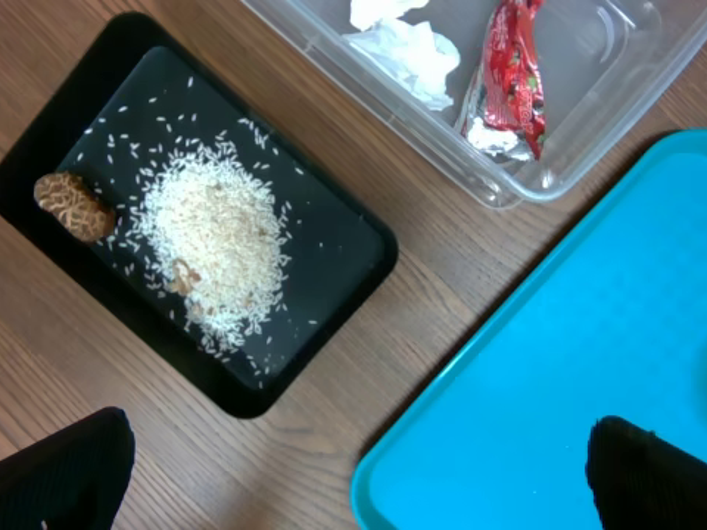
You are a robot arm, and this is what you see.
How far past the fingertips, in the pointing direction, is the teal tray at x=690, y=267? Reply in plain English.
Along where the gripper points, the separation between its tips and the teal tray at x=690, y=267 is 0.264 metres.

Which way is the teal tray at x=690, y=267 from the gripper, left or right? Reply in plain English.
With the gripper as reference, the teal tray at x=690, y=267 sits to the right.

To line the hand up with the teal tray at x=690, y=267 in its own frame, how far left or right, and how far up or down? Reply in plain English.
The alignment correction needed for the teal tray at x=690, y=267 in the gripper's own frame is 0.256 metres to the right and 0.091 metres down.

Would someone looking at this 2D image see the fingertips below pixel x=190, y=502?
No.

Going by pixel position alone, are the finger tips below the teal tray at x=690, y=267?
Yes.

